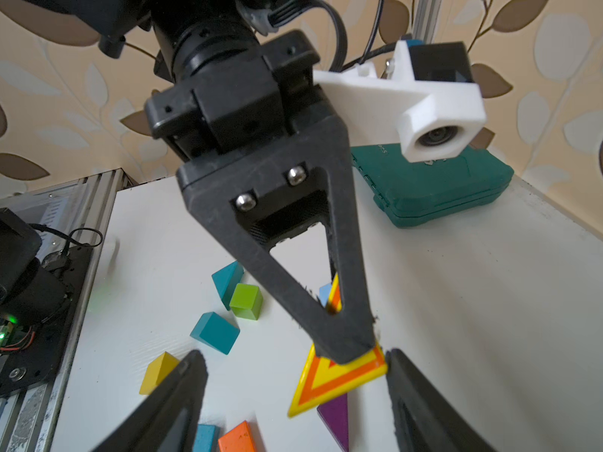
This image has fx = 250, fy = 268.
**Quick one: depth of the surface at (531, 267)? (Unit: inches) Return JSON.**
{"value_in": 14}

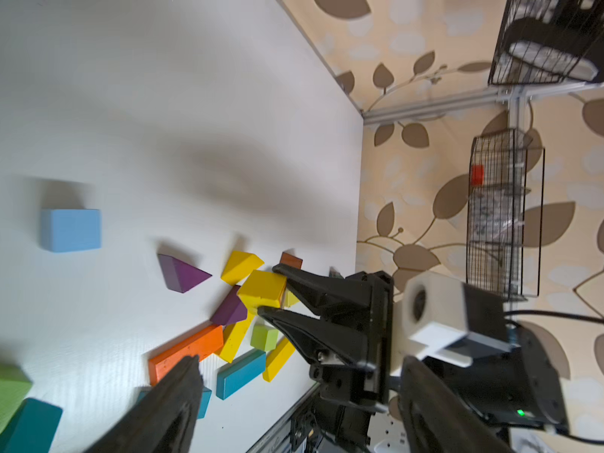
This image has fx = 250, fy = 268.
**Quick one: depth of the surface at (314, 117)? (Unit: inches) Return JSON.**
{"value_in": 22}

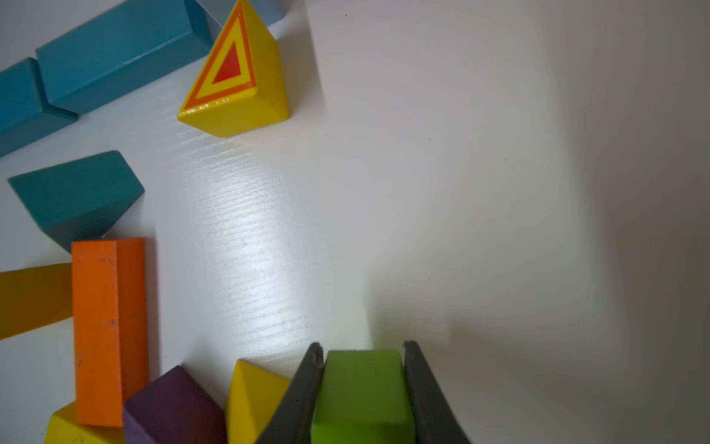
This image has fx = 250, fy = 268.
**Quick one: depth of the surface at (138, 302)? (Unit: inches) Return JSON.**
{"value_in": 5}

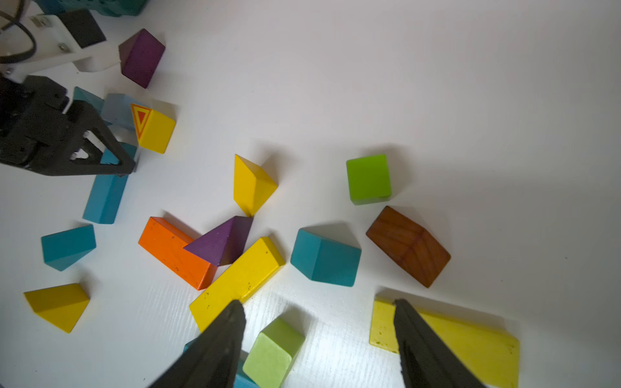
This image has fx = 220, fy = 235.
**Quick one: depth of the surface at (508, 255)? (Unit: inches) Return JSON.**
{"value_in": 6}

